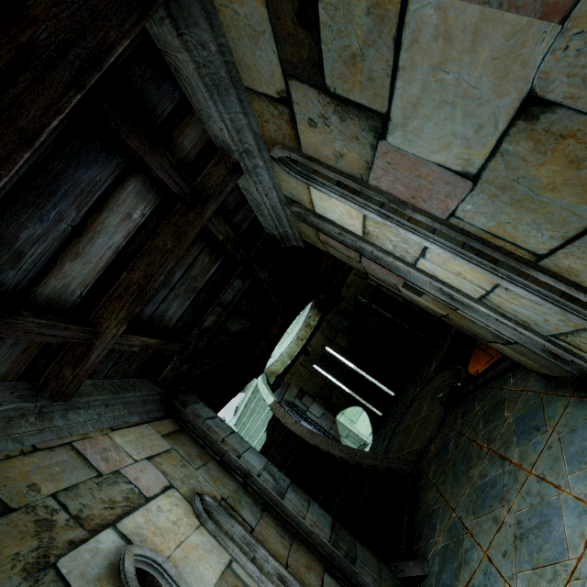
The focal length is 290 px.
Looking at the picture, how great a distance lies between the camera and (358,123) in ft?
5.97

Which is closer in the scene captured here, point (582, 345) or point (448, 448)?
point (582, 345)

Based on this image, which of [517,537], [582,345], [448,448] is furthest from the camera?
[448,448]

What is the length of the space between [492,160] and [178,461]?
3.96 meters

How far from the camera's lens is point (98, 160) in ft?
7.16

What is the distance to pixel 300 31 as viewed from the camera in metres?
1.52

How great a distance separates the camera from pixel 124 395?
353 cm

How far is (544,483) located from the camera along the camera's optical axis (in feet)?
9.32

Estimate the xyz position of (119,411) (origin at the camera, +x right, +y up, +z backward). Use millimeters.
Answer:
(-2023, -1372, -3416)

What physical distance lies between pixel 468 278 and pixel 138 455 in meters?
3.67

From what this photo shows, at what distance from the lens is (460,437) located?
4926 mm

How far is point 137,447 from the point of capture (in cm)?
314

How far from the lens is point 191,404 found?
14.4 feet

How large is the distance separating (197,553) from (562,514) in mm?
3094

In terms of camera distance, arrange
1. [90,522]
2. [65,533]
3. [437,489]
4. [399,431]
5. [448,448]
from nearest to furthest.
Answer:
1. [65,533]
2. [90,522]
3. [437,489]
4. [448,448]
5. [399,431]

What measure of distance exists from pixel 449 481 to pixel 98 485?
461 centimetres

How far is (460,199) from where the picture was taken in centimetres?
184

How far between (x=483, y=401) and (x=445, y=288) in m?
3.24

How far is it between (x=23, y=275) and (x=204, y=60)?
2.04 m

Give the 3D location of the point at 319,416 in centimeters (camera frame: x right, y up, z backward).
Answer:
(109, -514, -1223)

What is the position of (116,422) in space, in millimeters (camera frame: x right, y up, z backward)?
(-1973, -1440, -3279)

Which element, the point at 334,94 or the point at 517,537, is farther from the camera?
the point at 517,537

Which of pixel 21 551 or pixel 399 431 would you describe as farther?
pixel 399 431
